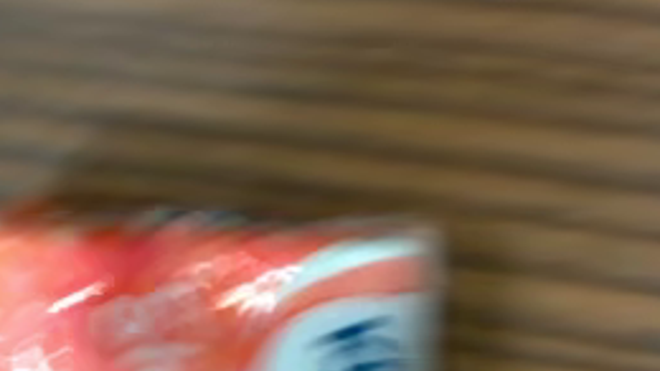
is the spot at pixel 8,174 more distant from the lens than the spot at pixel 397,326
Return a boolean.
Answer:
true
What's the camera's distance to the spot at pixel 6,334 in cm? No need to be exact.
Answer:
12 cm
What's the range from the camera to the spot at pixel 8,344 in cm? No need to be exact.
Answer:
12 cm
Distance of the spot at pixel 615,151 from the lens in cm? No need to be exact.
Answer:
14 cm
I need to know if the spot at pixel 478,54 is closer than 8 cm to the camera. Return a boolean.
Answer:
false
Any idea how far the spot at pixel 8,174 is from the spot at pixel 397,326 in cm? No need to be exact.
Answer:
8 cm
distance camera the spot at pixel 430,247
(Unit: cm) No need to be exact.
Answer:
14 cm
